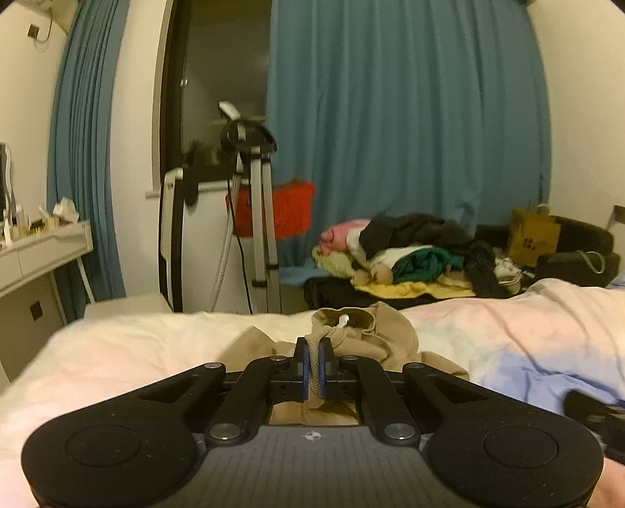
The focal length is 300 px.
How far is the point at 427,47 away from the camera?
126.3 centimetres

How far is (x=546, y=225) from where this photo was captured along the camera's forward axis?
1.214m

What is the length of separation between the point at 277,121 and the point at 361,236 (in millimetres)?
666

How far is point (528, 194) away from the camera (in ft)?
4.933

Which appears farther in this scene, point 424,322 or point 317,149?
point 317,149

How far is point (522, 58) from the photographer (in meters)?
1.265

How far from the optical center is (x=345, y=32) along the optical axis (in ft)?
3.972

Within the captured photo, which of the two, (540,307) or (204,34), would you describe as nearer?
(540,307)

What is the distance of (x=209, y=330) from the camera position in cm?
43.1

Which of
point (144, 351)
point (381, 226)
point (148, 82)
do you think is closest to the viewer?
point (144, 351)

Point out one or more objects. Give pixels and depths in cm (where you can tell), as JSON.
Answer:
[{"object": "white dresser", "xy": [31, 258]}, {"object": "crumpled tan garment", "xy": [371, 338]}, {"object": "bed", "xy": [131, 354], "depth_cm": 35.2}]

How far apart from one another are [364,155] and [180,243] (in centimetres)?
93.6

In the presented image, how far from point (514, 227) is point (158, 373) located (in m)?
1.728

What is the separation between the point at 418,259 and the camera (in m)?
1.044

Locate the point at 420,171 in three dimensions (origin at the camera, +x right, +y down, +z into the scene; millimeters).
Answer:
(550, -429, 1422)

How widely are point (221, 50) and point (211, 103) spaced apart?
0.346 m

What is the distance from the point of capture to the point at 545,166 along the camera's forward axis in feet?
4.761

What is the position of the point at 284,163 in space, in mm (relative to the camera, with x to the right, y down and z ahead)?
(-132, -425, 1363)
